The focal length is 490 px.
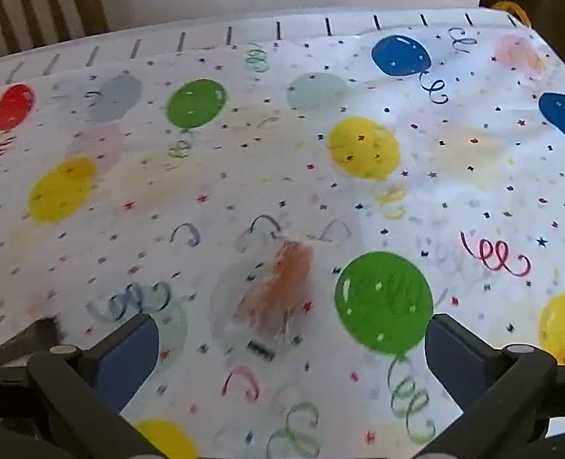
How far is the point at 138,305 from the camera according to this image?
22.5cm

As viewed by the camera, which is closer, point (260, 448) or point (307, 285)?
point (260, 448)

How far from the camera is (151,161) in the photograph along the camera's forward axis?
0.920 ft

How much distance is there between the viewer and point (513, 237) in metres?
0.23

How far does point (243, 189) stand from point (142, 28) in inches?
8.22

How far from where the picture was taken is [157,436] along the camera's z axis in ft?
0.61

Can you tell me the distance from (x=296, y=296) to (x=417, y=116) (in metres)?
0.14

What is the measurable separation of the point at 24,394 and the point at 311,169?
0.21 m

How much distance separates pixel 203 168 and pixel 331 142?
73mm

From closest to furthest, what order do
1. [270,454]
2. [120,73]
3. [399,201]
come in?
[270,454], [399,201], [120,73]

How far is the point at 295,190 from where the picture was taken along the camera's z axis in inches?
10.13

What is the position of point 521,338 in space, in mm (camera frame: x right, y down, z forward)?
(104, 49, 195)

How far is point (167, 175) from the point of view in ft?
0.90

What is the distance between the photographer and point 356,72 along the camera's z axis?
311mm

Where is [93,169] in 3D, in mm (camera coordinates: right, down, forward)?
(-114, -35, 282)

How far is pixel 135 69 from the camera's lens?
33.8 centimetres

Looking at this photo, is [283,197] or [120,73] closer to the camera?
[283,197]
